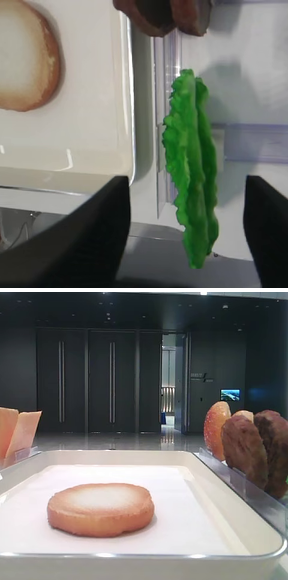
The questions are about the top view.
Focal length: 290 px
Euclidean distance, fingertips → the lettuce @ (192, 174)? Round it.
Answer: Roughly 0.04 m.
